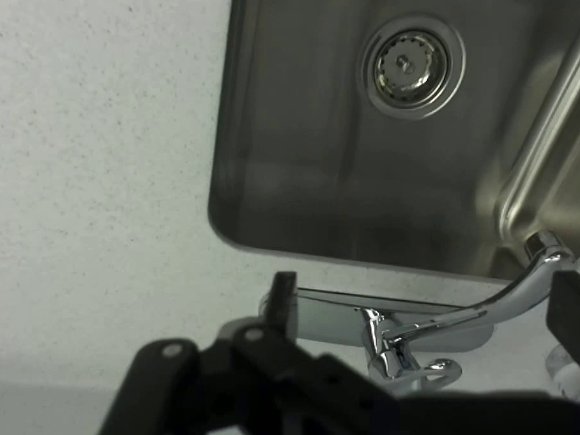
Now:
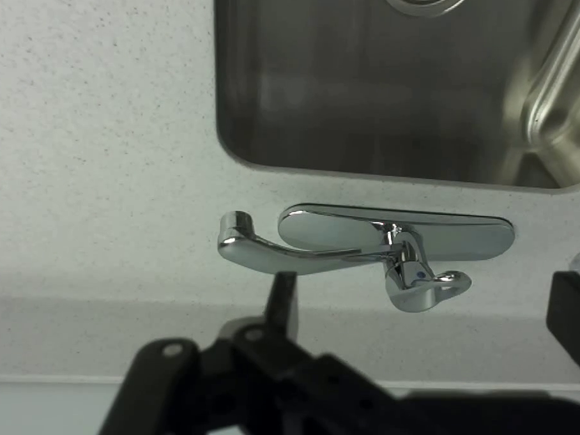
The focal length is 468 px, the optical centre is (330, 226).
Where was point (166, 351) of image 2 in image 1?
on the gripper
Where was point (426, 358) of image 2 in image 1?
out of view
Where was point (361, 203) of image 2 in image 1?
[344, 289]
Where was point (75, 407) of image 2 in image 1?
out of view
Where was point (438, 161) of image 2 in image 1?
[418, 252]
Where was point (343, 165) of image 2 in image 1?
[328, 250]
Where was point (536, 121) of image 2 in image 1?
[507, 219]
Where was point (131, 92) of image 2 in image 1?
[127, 168]
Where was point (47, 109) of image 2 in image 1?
[38, 180]
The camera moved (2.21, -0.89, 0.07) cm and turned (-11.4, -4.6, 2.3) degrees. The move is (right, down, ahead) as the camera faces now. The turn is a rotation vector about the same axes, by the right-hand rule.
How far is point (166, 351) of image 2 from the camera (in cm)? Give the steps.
In image 1: it moves with the camera, so can't triangulate
Depth ≈ 10.6 cm
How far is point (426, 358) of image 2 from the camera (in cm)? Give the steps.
In image 1: out of view, so can't triangulate
Depth ≈ 59.0 cm
